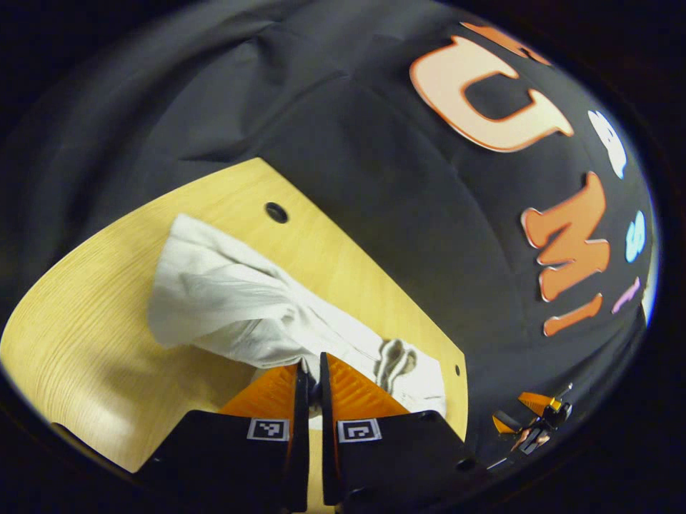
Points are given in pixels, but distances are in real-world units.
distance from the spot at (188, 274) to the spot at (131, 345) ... 4.2 inches
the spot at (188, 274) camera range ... 7.6 inches
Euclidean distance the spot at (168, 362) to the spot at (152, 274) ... 4.5 inches
